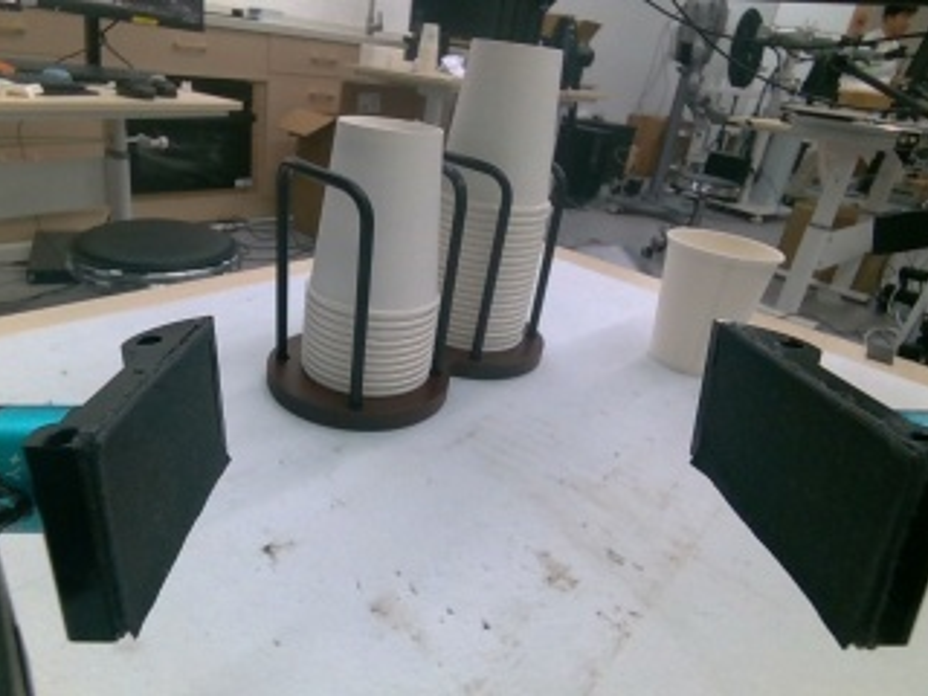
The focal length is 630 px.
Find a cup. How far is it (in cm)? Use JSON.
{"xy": [720, 265], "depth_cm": 40.8}
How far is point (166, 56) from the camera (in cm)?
240.2
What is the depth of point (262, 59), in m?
2.668
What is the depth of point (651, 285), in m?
0.637
